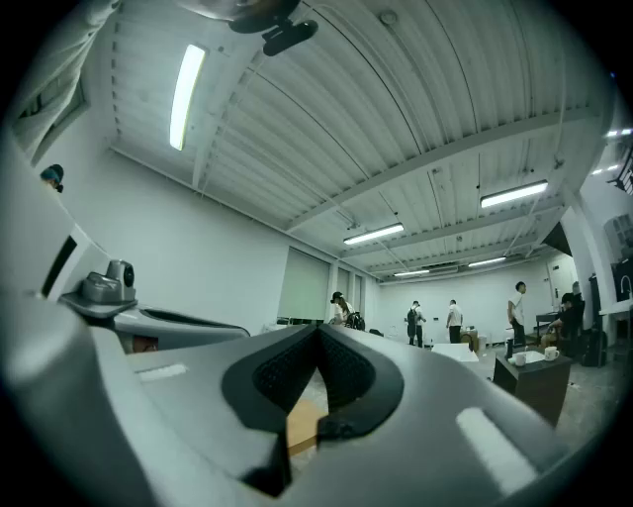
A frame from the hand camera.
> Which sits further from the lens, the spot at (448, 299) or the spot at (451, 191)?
spot at (448, 299)
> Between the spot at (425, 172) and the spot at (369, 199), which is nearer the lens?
spot at (425, 172)
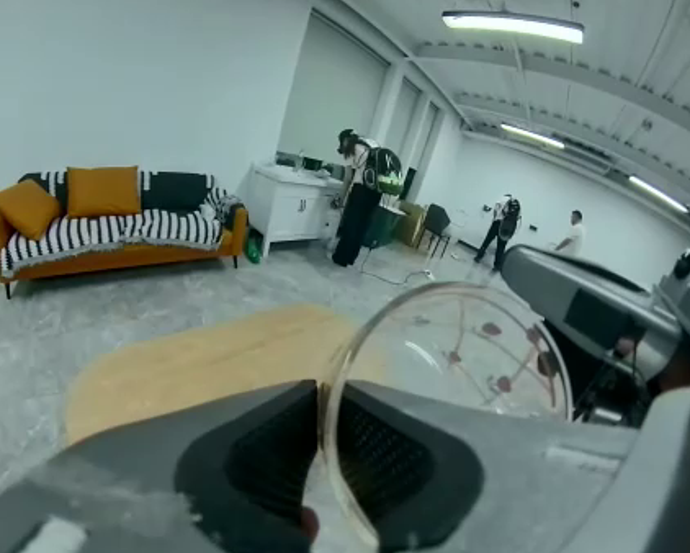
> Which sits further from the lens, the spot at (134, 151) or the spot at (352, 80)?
spot at (352, 80)
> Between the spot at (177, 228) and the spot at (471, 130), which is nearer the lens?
spot at (177, 228)
